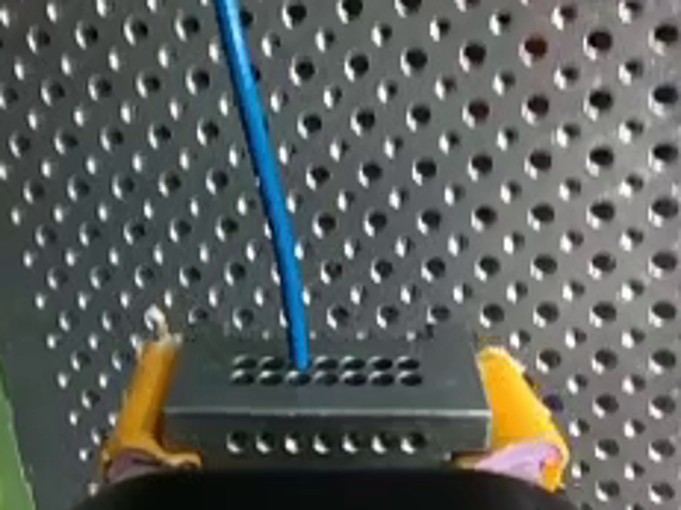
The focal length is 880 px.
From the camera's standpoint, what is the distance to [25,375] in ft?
1.309

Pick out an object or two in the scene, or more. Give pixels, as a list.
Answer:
- grey connector block [334,425]
- blue cable [255,122]

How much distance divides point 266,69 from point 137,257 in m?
0.099

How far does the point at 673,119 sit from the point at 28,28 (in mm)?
233

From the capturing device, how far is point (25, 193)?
36.0 centimetres

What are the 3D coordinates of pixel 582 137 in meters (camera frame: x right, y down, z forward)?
(0.082, -0.040, 0.306)

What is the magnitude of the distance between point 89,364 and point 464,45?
21.2 cm

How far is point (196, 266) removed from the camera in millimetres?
357

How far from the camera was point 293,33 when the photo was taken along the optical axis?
1.018 ft

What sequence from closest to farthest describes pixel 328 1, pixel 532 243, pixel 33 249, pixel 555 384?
pixel 328 1 → pixel 532 243 → pixel 555 384 → pixel 33 249

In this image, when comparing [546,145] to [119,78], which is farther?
[119,78]

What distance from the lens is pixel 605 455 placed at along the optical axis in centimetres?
35.7

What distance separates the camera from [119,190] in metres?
0.353

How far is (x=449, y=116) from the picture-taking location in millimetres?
312

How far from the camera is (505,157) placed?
314 mm

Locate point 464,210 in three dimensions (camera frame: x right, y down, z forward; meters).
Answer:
(0.045, -0.016, 0.325)

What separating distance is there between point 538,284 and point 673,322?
1.96 inches

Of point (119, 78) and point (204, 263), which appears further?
point (204, 263)
